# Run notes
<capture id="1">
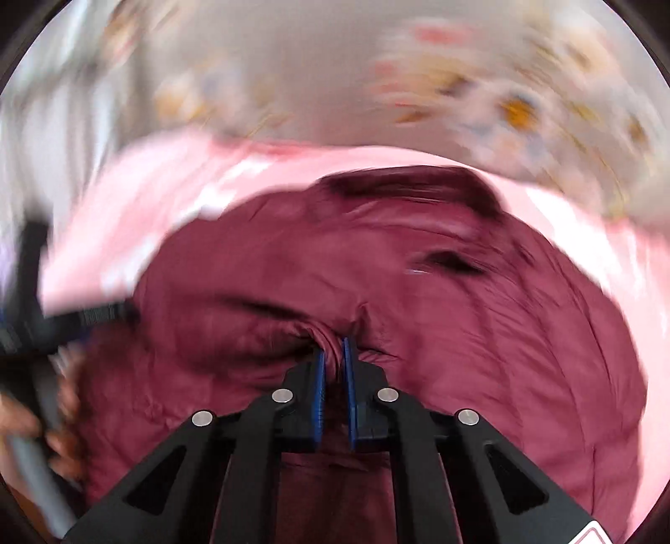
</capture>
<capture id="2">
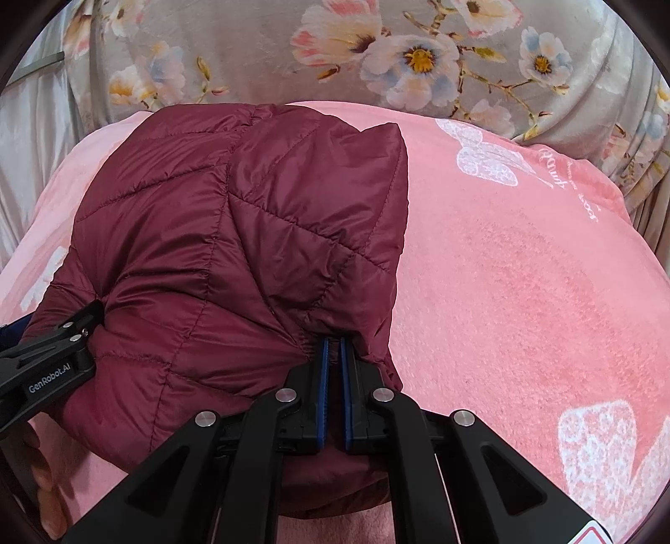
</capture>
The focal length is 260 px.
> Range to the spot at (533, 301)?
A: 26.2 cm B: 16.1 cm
B
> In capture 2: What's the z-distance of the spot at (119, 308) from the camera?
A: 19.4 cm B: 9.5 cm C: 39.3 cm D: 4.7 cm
B
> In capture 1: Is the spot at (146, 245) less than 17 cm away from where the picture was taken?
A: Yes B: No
B
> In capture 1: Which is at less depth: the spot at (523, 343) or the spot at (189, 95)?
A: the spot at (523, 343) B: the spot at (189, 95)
A
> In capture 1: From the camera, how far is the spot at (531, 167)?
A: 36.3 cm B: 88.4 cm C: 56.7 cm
A
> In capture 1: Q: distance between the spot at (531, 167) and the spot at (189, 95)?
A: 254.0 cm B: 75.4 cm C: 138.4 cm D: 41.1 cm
B
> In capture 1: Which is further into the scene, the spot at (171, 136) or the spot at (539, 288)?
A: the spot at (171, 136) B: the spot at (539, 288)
A
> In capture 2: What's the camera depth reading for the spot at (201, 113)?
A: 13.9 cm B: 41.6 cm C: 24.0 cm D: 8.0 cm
A
